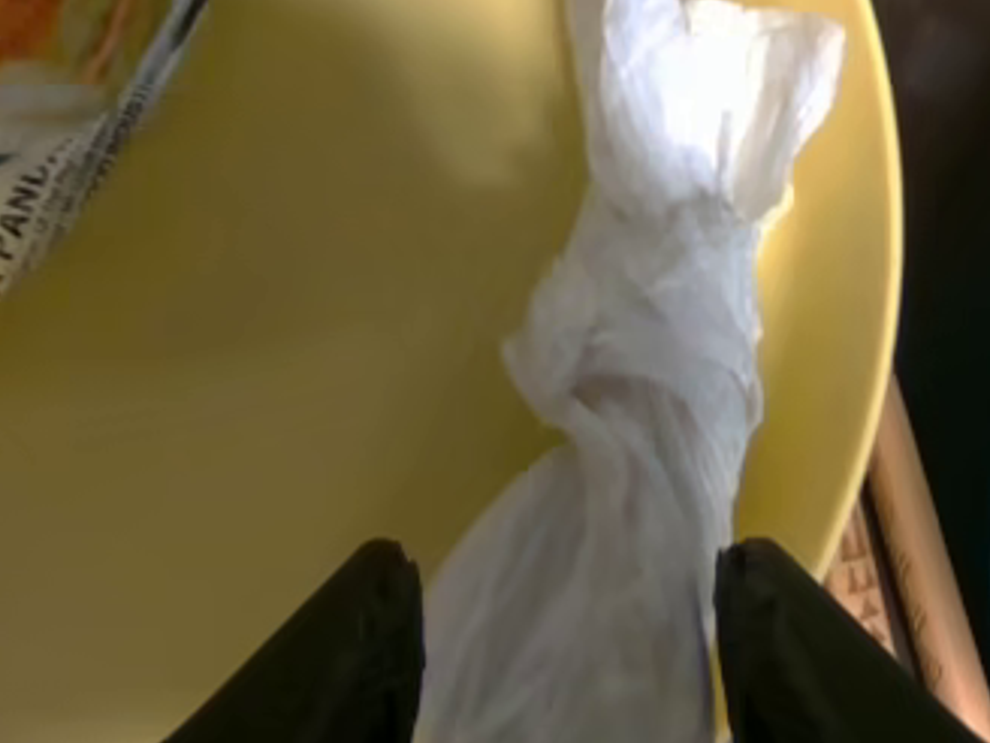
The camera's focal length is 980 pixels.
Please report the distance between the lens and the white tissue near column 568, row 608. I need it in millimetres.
94 mm.
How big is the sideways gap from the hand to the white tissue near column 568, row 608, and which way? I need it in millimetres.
Right by 2 mm.
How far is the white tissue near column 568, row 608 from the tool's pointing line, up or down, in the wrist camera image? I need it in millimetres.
Down by 1 mm.
